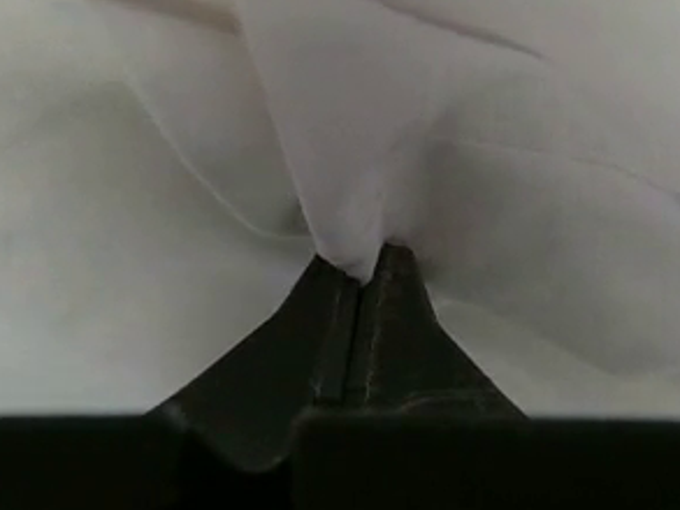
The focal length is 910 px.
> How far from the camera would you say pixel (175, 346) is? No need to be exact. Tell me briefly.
175 millimetres.
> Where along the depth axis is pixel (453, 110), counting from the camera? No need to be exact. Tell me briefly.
Close to 143 millimetres.
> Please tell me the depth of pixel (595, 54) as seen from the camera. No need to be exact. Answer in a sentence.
Pixel (595, 54) sits about 136 millimetres away.
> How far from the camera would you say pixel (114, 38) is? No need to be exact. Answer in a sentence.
It's about 140 millimetres away.
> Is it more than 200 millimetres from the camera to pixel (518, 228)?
No
